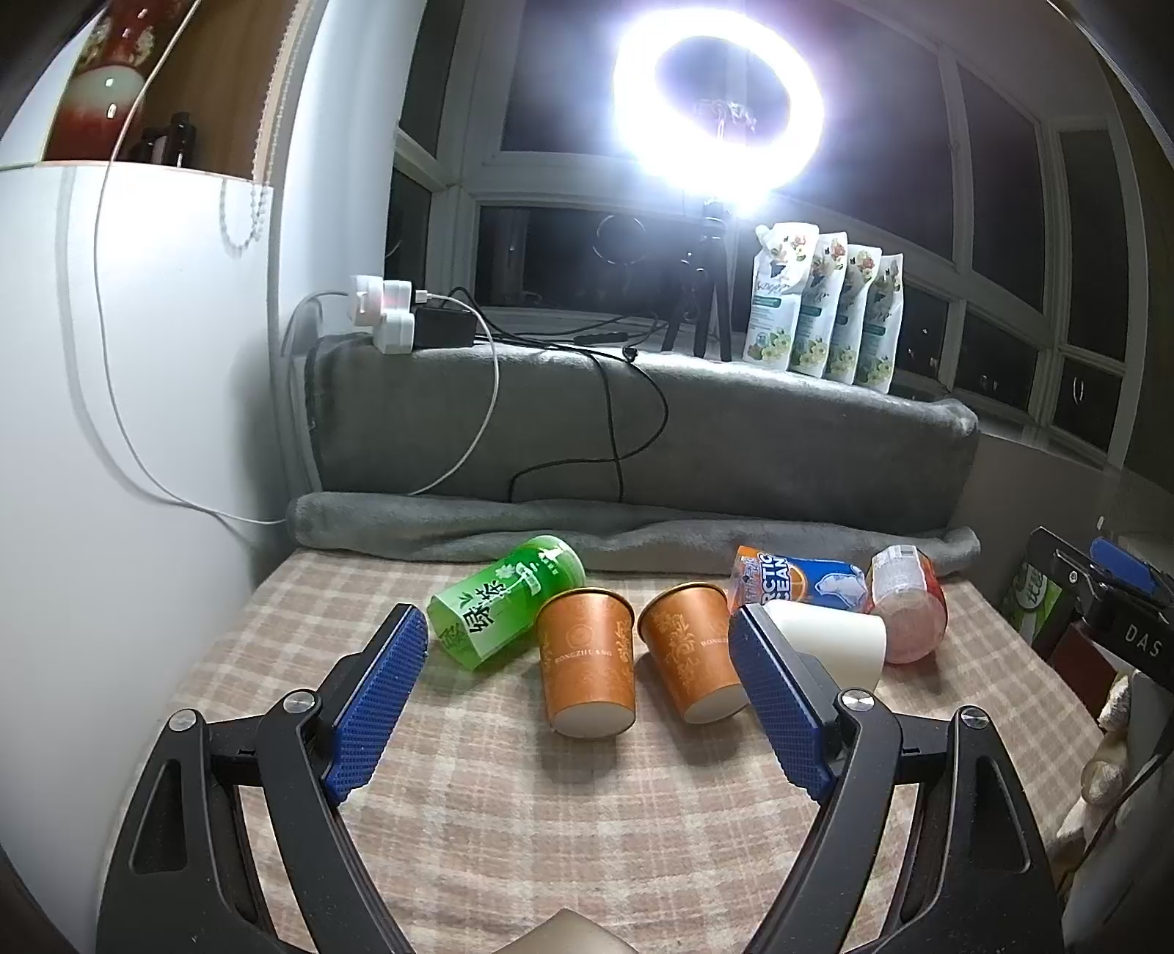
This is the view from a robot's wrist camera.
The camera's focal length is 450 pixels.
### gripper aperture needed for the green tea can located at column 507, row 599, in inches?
Roughly 2.2 in.

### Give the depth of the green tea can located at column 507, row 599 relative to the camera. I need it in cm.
Roughly 30.3 cm.

